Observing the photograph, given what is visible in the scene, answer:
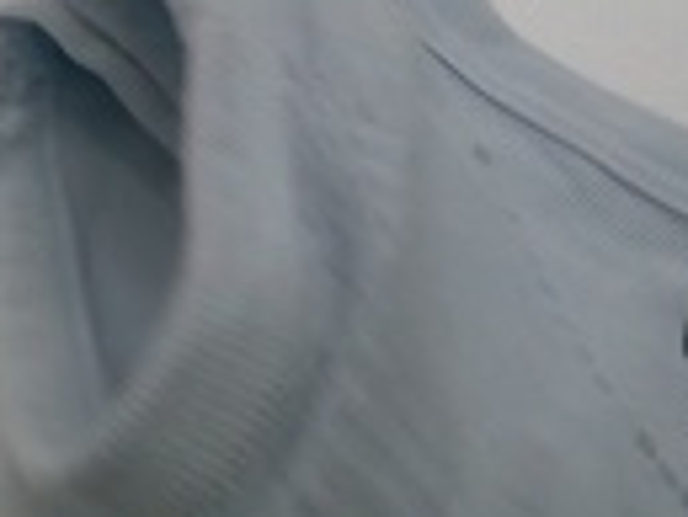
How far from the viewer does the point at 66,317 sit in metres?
0.162

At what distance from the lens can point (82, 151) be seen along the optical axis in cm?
17.7

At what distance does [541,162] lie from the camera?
0.658 ft

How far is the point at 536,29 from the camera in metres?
0.227
